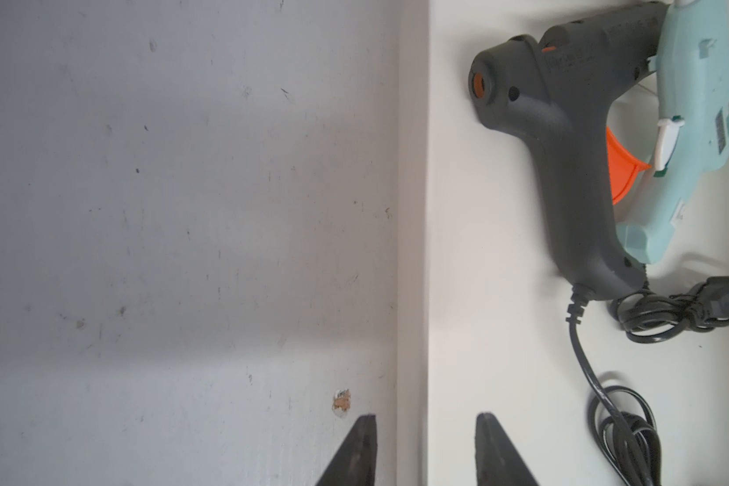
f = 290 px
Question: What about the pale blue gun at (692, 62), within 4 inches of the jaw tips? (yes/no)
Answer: No

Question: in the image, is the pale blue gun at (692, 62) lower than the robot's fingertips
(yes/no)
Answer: No

